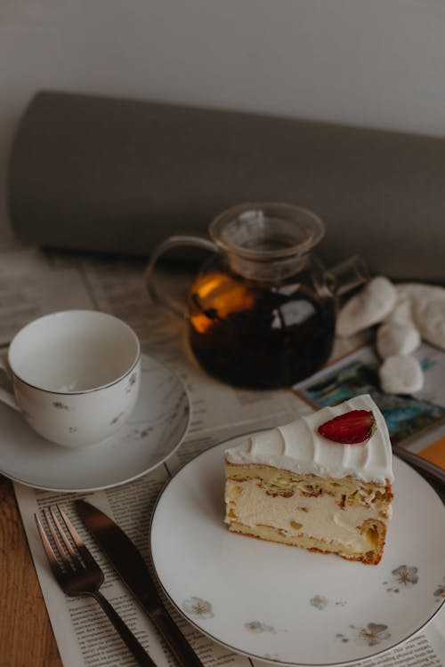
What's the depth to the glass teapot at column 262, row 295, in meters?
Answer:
Roughly 0.781 m.
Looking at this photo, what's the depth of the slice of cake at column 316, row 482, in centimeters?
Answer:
Depth: 67.3 cm.
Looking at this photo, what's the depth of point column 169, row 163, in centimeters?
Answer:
Roughly 87.8 cm.
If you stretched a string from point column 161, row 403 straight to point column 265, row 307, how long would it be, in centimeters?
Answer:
approx 9.6 cm
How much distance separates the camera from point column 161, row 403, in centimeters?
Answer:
77.6 cm from the camera.
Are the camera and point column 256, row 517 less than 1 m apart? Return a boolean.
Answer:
True
